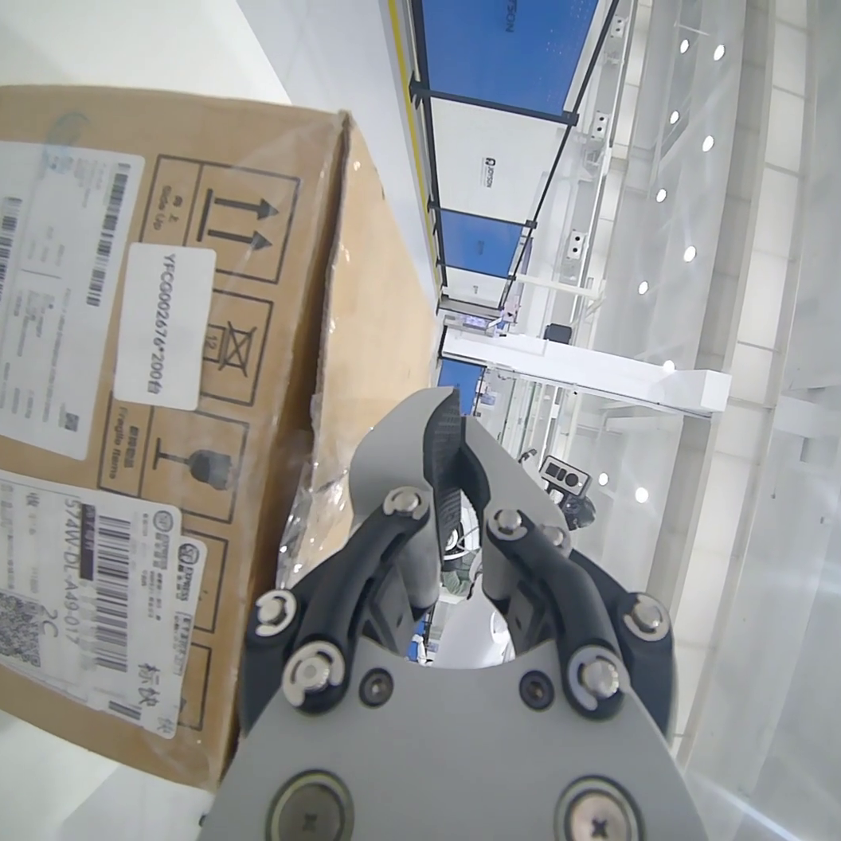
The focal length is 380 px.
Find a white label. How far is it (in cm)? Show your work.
Location: (170, 281)
Edges: (154, 405), (173, 246)
Size in pixels = sqrt((173 - 154)^2 + (405 - 246)^2) = 160 px
Real size ≈ 4.8 cm
Distance from the camera = focal length * real size / size in pixels = 380 * 4.8 / 160 = 11.4 cm
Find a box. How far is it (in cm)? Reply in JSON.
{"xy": [88, 214], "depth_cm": 11.0}
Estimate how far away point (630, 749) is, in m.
0.050
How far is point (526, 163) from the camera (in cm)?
291.9
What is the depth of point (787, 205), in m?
3.857
